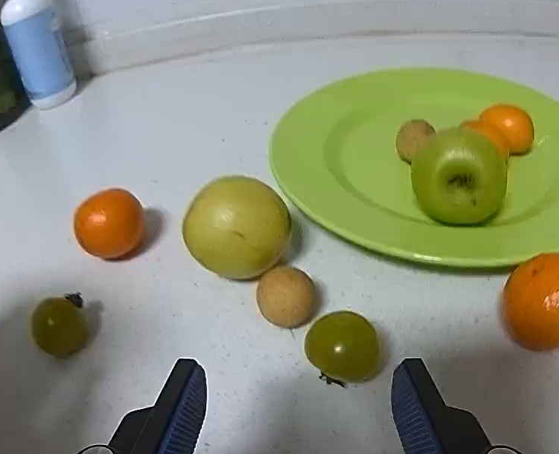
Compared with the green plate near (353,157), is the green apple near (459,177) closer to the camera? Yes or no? Yes
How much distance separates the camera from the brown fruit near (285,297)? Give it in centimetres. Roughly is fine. 19 centimetres
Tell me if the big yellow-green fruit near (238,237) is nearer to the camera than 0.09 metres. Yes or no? No
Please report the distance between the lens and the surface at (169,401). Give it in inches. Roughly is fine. 4 inches
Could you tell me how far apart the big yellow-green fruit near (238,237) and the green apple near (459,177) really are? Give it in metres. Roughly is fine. 0.11 metres
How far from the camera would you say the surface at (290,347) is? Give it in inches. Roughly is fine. 8 inches
